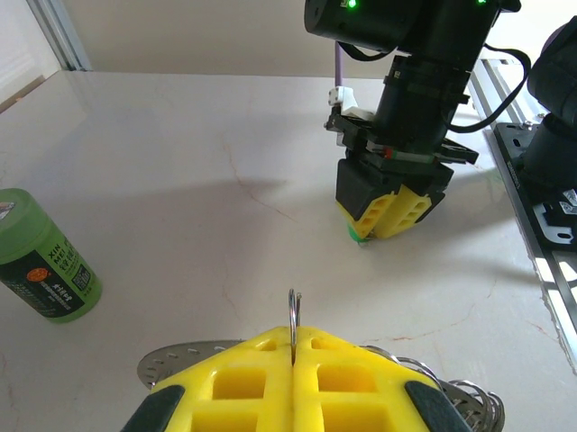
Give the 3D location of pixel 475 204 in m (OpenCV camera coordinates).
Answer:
(0.191, -0.011, 0.361)

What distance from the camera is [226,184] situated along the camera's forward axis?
0.40 m

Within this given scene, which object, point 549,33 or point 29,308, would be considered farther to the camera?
point 549,33

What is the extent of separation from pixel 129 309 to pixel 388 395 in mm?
284

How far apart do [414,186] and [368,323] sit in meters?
0.12

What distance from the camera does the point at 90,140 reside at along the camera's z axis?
48.0 cm

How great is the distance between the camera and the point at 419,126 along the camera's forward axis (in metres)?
0.25

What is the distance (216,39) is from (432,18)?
0.51 metres

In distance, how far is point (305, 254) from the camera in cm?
32.8

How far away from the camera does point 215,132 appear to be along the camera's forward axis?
1.565 ft

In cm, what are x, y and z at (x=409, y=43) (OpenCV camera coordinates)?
(8.4, -12.0, 24.5)

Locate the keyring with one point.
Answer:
[294,310]

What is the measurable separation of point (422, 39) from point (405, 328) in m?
0.21

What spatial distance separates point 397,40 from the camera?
228 mm

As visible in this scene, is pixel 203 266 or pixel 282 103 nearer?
pixel 203 266

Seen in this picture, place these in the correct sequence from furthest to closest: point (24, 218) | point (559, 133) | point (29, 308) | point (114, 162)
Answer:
point (114, 162) → point (559, 133) → point (29, 308) → point (24, 218)

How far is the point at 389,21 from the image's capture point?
218mm

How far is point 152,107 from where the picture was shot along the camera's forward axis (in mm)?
535
